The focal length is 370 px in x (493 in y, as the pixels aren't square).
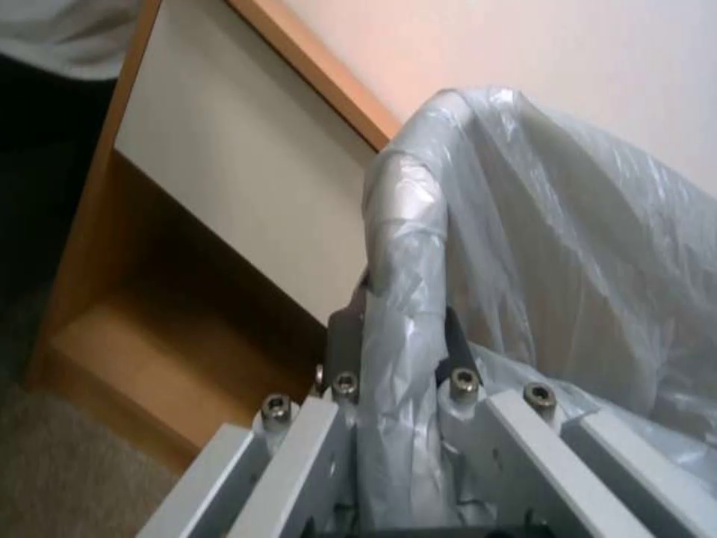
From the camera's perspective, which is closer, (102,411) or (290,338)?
(102,411)

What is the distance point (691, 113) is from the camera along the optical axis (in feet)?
2.07

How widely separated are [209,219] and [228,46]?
0.423 feet

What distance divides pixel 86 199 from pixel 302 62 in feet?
0.81

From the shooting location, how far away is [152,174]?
36.3 centimetres

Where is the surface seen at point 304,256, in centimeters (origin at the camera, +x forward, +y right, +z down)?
(39.5, -5.8, -1.3)

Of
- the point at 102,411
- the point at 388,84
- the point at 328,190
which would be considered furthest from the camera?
the point at 388,84

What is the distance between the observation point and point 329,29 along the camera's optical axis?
0.61m

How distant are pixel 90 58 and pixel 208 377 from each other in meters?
0.33

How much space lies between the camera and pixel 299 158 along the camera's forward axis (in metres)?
0.36

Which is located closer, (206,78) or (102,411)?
(206,78)

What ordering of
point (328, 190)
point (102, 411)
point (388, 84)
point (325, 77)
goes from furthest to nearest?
point (388, 84), point (102, 411), point (328, 190), point (325, 77)

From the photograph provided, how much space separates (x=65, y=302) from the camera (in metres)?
0.41

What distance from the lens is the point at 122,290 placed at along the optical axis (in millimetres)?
515

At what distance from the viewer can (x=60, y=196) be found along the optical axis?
52.1cm

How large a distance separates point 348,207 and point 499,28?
0.42 m

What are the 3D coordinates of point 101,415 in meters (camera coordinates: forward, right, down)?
(0.452, -0.323, 0.135)

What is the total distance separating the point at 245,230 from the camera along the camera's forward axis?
0.38 metres

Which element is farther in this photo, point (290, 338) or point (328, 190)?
point (290, 338)

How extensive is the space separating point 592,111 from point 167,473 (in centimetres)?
80.6

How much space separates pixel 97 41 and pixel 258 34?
0.18 m

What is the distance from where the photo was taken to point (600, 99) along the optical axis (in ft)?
2.07

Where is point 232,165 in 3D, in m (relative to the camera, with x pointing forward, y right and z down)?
(0.362, -0.125, -0.080)
